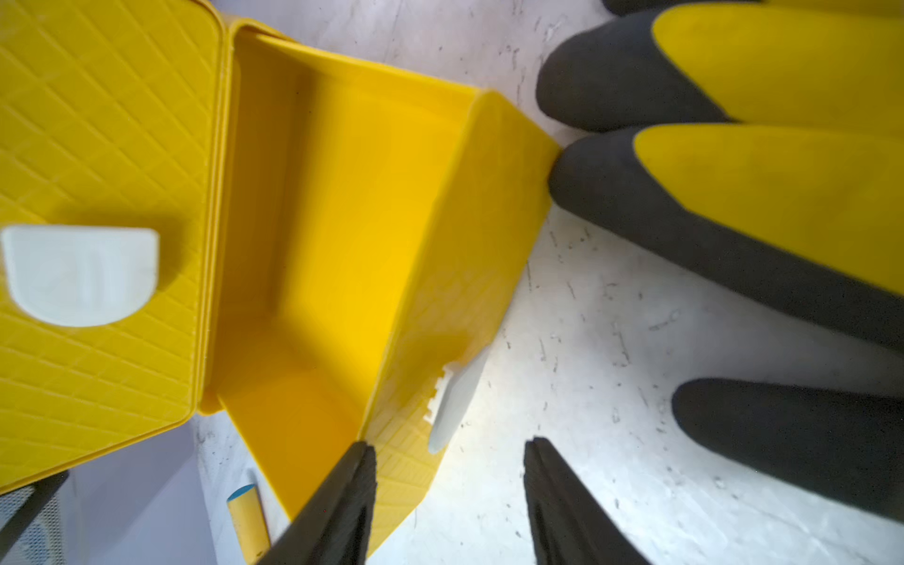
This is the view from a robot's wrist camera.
Prompt: In order to align with the glove seen at 782,195, should the arm translate left or right?
Response: right

Prompt: Teleop check: in the wrist view, should I jog up or down to line up with the glove seen at 782,195, and how far? Measure in cm.
Response: 7.3 up

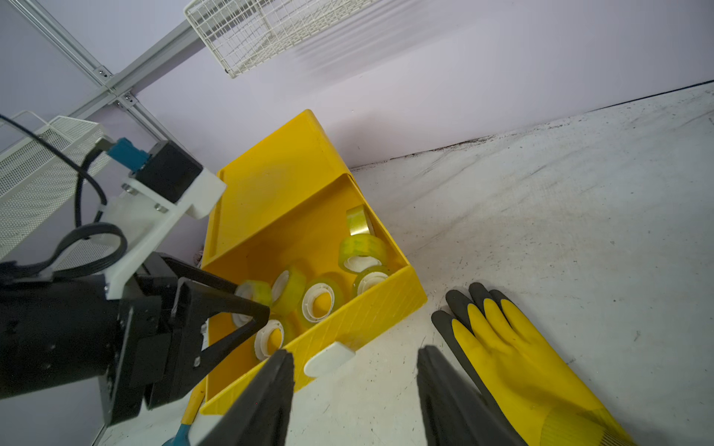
Prompt: In order to align with the glove seen at 521,355, should the arm translate left or right?
Response: right

